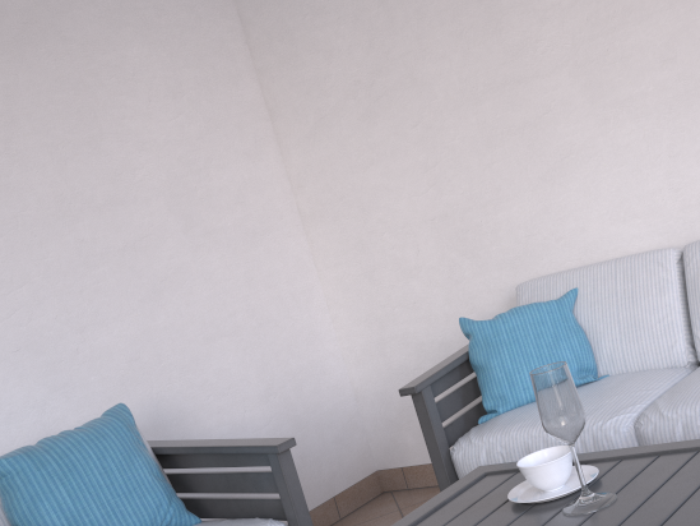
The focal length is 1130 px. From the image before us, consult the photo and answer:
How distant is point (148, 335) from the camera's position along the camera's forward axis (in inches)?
165

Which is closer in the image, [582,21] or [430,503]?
[430,503]

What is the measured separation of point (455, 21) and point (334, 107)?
702 millimetres

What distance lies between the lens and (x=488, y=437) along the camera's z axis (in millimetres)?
3499

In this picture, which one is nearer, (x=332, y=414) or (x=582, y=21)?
(x=582, y=21)

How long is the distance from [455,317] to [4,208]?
172cm

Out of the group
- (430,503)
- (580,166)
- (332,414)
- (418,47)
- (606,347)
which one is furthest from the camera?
(332,414)

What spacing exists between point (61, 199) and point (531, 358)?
1718 millimetres

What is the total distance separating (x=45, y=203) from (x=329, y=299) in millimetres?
1353

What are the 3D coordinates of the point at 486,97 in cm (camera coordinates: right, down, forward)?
(51, -61, 416)

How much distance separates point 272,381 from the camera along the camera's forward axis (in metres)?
4.59

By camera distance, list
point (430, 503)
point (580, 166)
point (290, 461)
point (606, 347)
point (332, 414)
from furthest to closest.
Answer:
point (332, 414)
point (580, 166)
point (606, 347)
point (290, 461)
point (430, 503)

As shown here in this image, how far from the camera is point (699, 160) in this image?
368 centimetres

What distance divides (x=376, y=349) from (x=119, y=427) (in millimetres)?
1483

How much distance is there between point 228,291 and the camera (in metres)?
4.52

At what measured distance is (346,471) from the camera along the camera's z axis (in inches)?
188

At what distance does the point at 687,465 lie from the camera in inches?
89.9

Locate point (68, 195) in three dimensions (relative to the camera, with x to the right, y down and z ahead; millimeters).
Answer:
(-982, -238, 4067)

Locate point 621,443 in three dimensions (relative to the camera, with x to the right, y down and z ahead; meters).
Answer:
(0.77, 0.51, 3.18)

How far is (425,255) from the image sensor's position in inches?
177

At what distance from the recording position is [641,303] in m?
3.65

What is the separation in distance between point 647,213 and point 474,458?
1.06m

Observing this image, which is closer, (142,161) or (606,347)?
(606,347)
